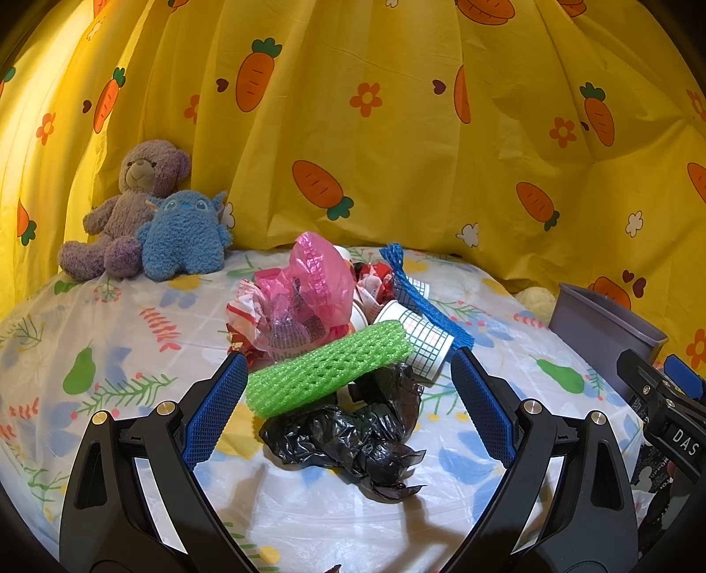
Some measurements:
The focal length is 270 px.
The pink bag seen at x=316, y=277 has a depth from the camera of 18 centimeters.
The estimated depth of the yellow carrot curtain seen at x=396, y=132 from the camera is 48 centimeters.
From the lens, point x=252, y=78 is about 42 centimeters away.
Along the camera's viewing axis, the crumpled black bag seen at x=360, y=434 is 15 centimeters out.
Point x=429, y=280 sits 49 centimeters from the camera.
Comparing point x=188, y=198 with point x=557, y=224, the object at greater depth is point x=557, y=224.
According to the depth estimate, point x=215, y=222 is 49 centimeters from the camera.
